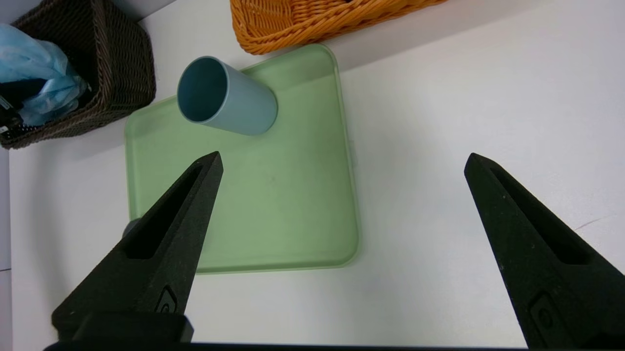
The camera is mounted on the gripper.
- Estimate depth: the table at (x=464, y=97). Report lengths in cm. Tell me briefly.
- From the lens, the table at (x=464, y=97) is about 32.1 cm away.
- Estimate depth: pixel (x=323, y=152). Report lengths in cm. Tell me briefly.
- From the lens, pixel (x=323, y=152) is about 38.2 cm away.
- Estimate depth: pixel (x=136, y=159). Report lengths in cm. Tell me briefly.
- From the lens, pixel (x=136, y=159) is about 52.7 cm away.
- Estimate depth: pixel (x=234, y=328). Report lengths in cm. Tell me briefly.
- From the lens, pixel (x=234, y=328) is about 42.2 cm away.
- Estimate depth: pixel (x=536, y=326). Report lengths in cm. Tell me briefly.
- From the lens, pixel (x=536, y=326) is about 7.2 cm away.
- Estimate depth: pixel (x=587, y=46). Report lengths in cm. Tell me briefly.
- From the lens, pixel (x=587, y=46) is about 28.0 cm away.
